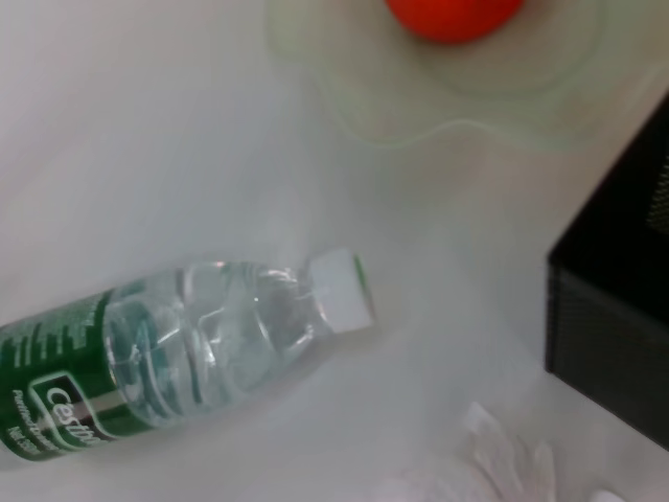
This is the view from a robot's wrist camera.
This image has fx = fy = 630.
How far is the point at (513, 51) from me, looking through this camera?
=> 311 mm
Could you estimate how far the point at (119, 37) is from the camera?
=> 399 mm
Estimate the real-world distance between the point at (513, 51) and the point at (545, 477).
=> 197 mm
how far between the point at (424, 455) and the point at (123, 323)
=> 125 mm
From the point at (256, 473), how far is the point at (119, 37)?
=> 284 mm
